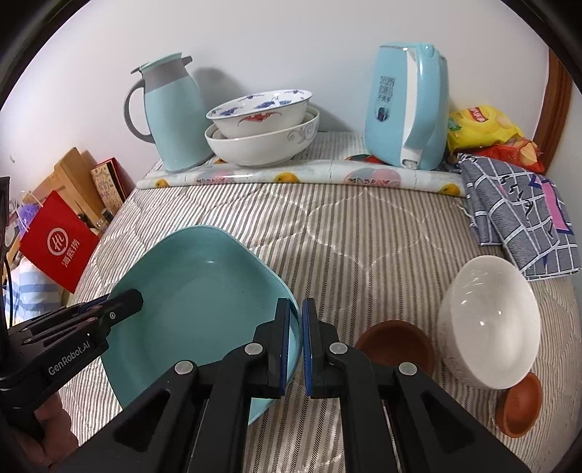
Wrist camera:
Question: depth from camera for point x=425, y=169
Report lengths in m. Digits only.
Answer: 0.296

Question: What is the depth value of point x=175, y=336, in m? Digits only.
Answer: 0.143

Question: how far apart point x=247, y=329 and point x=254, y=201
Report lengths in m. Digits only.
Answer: 0.211

